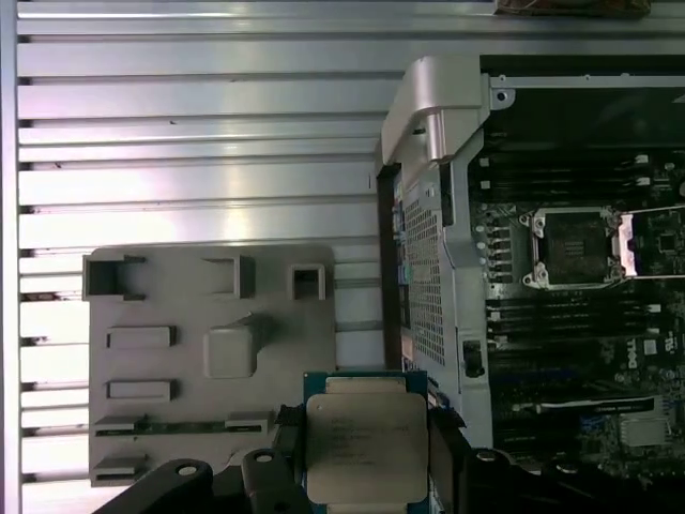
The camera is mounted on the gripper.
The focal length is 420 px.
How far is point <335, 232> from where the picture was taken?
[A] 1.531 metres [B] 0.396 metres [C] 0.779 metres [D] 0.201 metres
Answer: [B] 0.396 metres
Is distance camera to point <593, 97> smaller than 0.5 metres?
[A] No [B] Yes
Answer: [B] Yes
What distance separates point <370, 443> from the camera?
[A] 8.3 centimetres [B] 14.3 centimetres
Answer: [B] 14.3 centimetres
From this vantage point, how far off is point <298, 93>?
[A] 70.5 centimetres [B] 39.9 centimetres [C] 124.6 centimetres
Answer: [B] 39.9 centimetres
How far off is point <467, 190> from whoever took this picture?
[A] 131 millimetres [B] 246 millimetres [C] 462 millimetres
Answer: [B] 246 millimetres
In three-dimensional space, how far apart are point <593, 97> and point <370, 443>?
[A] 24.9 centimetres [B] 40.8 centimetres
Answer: [A] 24.9 centimetres
